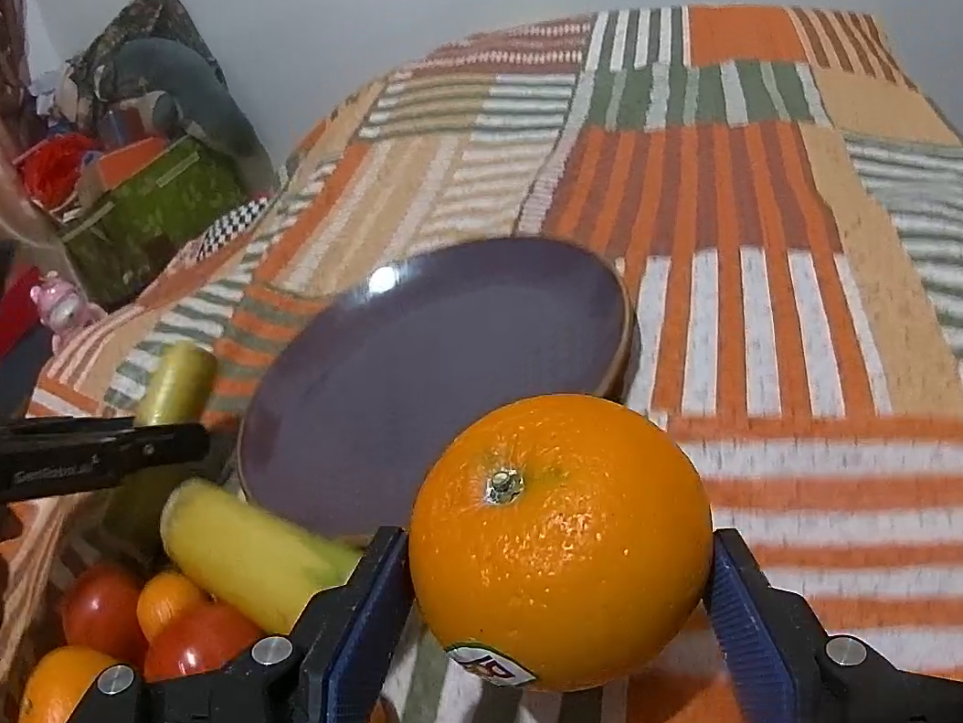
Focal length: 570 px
Prompt: Excluding the object nearer the left edge of the view, which one remains, the orange near column 562, row 524 or the red tomato-like fruit near column 196, row 643?
Response: the orange

Prompt: Suppose the robot is aiming for the orange near column 562, row 524 but is positioned above the red tomato-like fruit near column 196, row 643 by mistake. To fix this, should it move right or left?
Response: right

Prompt: If a gradient fades the image to black at its top edge, which of the orange near column 562, row 524 or the red tomato-like fruit near column 196, row 643 would be dimmed more?
Response: the orange

Prompt: Ranking the objects by how close they appear to the image's bottom edge, closest first, does the red tomato-like fruit near column 196, row 643 rank above the orange near column 562, row 524?
Response: yes

